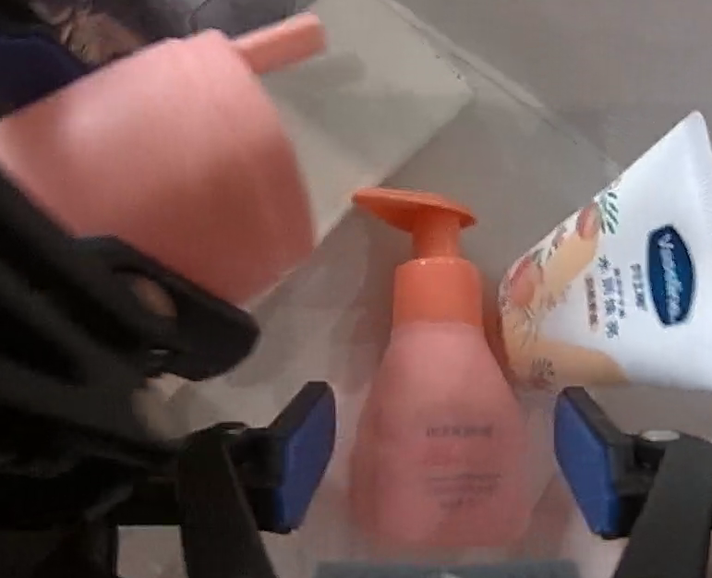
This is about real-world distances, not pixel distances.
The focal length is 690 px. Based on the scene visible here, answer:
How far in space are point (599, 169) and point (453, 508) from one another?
0.458ft

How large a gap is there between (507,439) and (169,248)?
0.104m

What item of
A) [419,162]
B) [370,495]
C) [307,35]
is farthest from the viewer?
[419,162]

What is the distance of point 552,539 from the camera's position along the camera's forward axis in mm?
186

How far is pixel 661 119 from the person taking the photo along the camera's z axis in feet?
0.684

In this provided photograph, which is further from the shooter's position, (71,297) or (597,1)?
(597,1)

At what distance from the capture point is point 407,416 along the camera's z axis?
17.4cm

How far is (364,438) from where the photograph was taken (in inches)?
7.16

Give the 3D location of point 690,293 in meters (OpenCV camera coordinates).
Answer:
(0.067, 0.002, 0.128)

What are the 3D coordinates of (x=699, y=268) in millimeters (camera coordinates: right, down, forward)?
(68, -3, 126)

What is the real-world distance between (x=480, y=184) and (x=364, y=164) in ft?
0.173

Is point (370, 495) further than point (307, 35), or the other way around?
point (370, 495)

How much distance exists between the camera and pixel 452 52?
0.790ft

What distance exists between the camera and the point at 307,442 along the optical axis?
4.57 inches

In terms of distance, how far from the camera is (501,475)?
0.566 ft

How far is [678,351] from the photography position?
131mm

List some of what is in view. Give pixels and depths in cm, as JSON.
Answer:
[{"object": "white Vaseline tube", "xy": [653, 282], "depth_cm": 13.8}, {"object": "white flat box", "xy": [365, 97], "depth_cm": 20.3}, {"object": "orange pump bottle", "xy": [440, 382], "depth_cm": 17.7}]

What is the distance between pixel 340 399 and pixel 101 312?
13.7 cm
